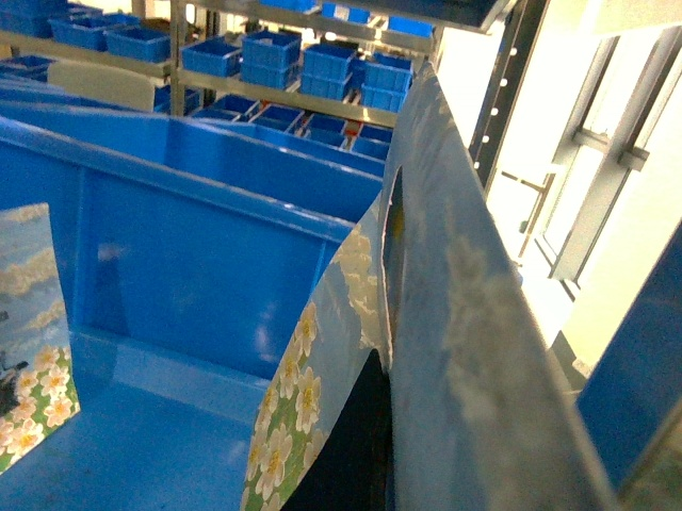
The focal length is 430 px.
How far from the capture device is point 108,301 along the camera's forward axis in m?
0.35

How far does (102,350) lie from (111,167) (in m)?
0.15

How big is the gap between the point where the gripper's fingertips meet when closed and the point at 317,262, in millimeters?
214

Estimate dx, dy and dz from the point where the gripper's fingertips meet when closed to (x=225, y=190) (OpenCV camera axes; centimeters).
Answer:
(-9.5, -7.5, 20.3)

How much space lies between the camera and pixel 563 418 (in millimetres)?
46

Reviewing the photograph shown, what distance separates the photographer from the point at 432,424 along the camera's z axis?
0.07 m

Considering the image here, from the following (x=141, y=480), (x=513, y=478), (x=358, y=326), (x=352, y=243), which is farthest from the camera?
(x=141, y=480)

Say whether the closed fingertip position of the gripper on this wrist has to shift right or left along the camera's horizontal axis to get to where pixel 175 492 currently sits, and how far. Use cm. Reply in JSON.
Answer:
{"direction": "left", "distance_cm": 12.2}

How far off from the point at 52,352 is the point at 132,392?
7.7 centimetres

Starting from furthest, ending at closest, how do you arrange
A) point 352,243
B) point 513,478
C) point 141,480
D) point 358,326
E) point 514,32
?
point 514,32 > point 141,480 > point 352,243 > point 358,326 > point 513,478

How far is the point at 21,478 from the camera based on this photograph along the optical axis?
261 millimetres

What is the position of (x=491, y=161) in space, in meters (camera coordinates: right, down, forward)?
(0.241, -0.170, 0.703)

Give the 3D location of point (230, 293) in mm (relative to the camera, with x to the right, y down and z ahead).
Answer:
(-88, 23, 326)

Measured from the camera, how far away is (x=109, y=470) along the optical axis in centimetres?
28.1

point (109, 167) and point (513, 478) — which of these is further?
point (109, 167)

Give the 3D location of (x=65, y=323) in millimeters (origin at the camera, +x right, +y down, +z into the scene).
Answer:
(-193, 41, 293)

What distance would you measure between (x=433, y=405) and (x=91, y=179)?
1.068 ft

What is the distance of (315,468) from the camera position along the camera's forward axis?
6.3 cm

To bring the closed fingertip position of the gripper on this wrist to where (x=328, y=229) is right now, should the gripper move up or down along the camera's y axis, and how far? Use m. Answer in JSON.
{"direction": "up", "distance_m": 0.047}

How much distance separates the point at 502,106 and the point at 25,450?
70.3 centimetres

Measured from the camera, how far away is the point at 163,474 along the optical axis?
290mm

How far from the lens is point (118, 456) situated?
0.29 metres

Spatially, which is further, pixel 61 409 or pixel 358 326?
pixel 61 409

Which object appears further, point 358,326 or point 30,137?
point 30,137

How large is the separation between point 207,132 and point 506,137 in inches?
20.80

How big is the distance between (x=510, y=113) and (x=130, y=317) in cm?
62.7

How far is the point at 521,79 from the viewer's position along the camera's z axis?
26.83 inches
